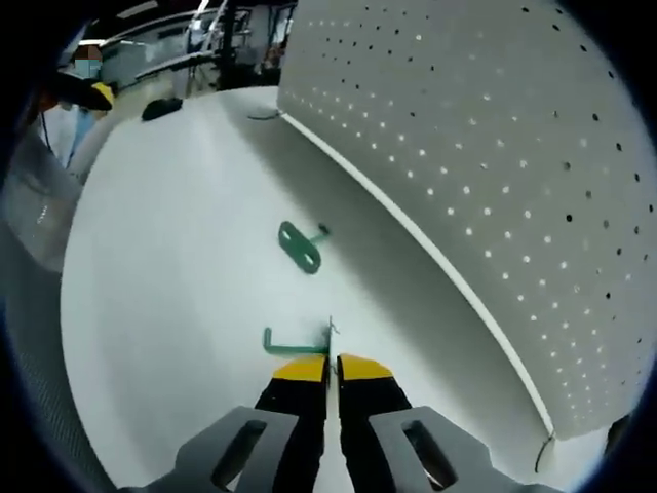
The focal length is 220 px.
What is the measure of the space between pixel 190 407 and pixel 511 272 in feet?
0.825

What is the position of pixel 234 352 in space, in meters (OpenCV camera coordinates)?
(-0.060, 0.060, 0.113)

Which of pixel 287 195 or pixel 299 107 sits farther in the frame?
pixel 299 107

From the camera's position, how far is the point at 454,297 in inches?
7.01

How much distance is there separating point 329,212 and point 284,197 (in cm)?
4.5

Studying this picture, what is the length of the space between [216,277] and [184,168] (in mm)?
157

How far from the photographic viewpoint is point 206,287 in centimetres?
13.2

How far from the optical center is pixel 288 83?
0.874ft

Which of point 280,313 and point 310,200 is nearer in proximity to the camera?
point 280,313

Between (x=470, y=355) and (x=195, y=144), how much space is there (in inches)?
15.69

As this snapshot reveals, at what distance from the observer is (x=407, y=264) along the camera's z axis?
18.7 cm

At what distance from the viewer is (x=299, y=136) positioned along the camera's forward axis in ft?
0.931

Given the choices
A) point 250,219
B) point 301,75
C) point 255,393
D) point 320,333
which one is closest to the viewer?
point 255,393

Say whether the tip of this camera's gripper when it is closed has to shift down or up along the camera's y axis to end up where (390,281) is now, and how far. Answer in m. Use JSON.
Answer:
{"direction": "up", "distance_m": 0.033}

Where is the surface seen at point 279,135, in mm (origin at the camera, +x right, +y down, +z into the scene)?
(-77, -173, 276)

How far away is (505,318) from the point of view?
150mm

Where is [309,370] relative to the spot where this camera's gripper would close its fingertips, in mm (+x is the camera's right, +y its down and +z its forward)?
(-22, -3, -40)

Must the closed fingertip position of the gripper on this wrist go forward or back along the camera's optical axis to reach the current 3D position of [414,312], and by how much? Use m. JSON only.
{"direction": "forward", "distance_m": 0.032}

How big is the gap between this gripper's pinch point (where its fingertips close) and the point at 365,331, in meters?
0.019

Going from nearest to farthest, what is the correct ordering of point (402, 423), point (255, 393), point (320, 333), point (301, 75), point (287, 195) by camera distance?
point (402, 423) < point (255, 393) < point (320, 333) < point (287, 195) < point (301, 75)

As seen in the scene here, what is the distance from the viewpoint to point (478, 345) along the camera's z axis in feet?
0.502

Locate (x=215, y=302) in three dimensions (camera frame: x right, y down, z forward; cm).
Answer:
(-7.8, 3.2, 12.8)

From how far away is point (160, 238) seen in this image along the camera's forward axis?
14.1cm

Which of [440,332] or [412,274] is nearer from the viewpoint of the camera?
[440,332]

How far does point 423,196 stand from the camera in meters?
0.186

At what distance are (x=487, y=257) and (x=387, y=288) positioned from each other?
0.094 metres

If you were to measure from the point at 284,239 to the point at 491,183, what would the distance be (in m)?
0.166
